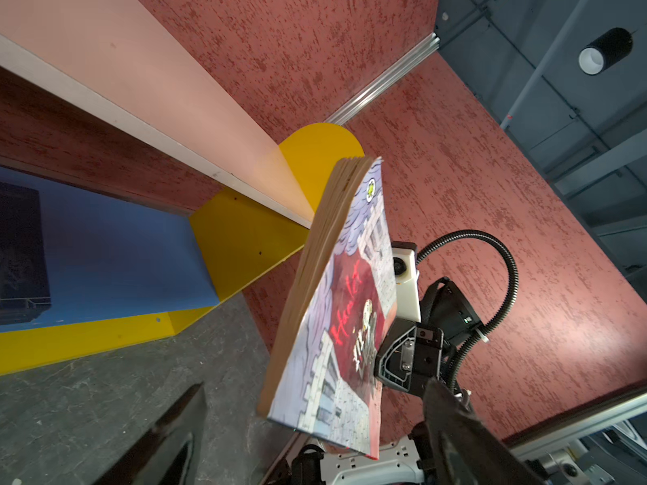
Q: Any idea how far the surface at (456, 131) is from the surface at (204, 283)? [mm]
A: 811 mm.
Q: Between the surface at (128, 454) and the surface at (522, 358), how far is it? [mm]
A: 930 mm.
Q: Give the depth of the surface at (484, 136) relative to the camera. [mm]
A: 815 mm.
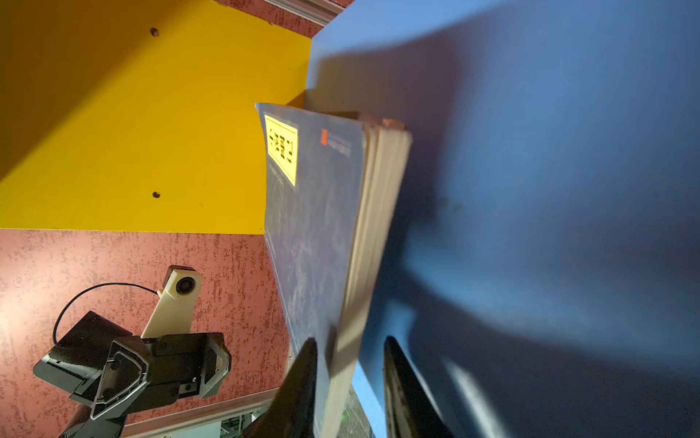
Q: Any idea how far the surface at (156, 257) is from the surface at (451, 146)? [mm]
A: 679 mm.
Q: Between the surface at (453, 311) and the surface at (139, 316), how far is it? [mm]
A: 754 mm.
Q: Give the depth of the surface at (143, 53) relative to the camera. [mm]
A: 203 mm.
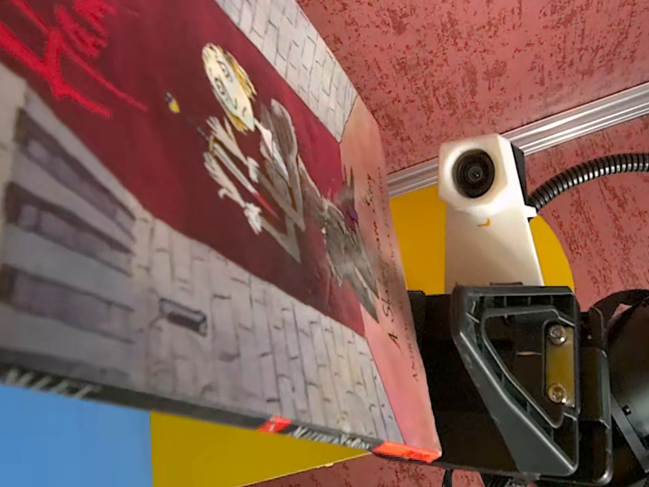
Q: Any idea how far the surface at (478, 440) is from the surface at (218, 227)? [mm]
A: 150 mm.
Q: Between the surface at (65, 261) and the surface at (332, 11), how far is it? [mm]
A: 528 mm.
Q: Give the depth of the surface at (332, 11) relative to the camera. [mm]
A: 553 mm.
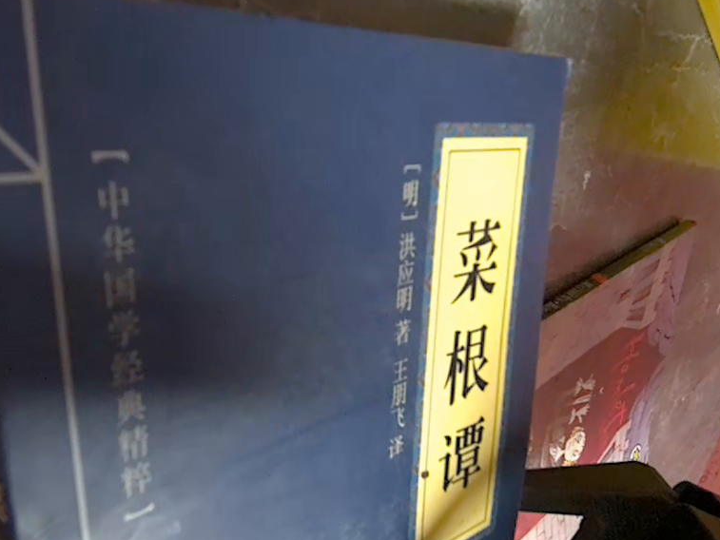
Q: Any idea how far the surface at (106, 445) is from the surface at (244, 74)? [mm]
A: 52 mm.
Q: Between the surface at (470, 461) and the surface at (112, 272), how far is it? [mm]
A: 105 mm.
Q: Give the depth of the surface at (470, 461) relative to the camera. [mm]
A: 157 mm.
